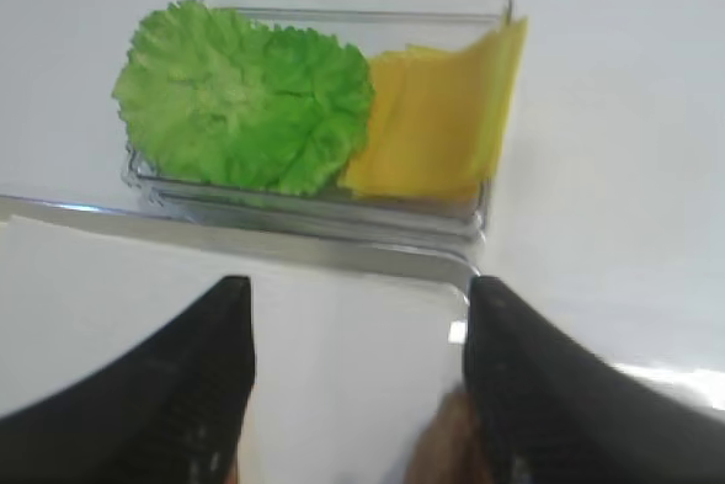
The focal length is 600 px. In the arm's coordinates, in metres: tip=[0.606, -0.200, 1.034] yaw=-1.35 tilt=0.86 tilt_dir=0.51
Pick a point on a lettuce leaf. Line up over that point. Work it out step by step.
Lettuce leaf: pixel (246, 95)
Where the gripper would land: (489, 414)
Error right in the image ≈ -0.120 m
Error up in the image ≈ 0.178 m
Image right, in the arm's axes = (cos(yaw), sin(yaw)) = (cos(-1.35), sin(-1.35)) = (0.219, -0.976)
Image up, in the arm's axes = (-sin(yaw), cos(yaw)) = (0.976, 0.219)
Move = error right × image right + error up × image up = -0.120 × (0.219, -0.976) + 0.178 × (0.976, 0.219) = (0.147, 0.156) m
Target = tip + move = (0.606, -0.200) + (0.147, 0.156) = (0.753, -0.044) m
Distance to move = √(0.147² + 0.156²) = 0.214 m
Lined up already (within 0.02 m)? 0.214 ≥ 0.02, so no
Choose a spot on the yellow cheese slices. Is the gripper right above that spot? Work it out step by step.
Yellow cheese slices: pixel (437, 117)
Where the gripper would land: (489, 414)
Error right in the image ≈ -0.008 m
Error up in the image ≈ 0.145 m
Image right, in the arm's axes = (cos(yaw), sin(yaw)) = (cos(-1.35), sin(-1.35)) = (0.219, -0.976)
Image up, in the arm's axes = (-sin(yaw), cos(yaw)) = (0.976, 0.219)
Move = error right × image right + error up × image up = -0.008 × (0.219, -0.976) + 0.145 × (0.976, 0.219) = (0.140, 0.040) m
Target = tip + move = (0.606, -0.200) + (0.140, 0.040) = (0.746, -0.160) m
Distance to move = √(0.140² + 0.040²) = 0.146 m
Lined up (within 0.02 m)? 0.146 ≥ 0.02, so no
